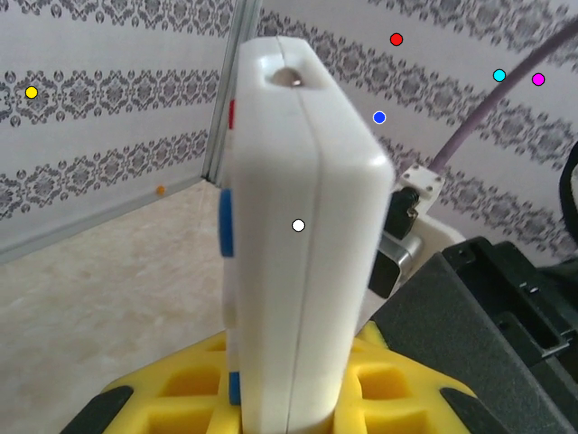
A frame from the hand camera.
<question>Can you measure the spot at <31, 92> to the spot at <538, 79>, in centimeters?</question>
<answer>72.2 cm</answer>
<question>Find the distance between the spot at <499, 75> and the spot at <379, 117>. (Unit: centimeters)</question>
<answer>approx 19.9 cm</answer>
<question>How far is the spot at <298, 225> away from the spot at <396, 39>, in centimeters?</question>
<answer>About 67.5 cm.</answer>
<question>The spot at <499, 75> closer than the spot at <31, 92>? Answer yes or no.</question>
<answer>no</answer>
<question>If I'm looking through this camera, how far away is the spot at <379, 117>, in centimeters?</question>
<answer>Roughly 66.8 cm.</answer>
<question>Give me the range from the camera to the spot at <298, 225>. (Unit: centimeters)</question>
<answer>Maybe 4.1 cm.</answer>
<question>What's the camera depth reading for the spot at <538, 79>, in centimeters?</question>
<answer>The spot at <538, 79> sits about 53.8 cm away.</answer>
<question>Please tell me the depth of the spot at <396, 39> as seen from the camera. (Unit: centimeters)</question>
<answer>The depth is 60.8 cm.</answer>
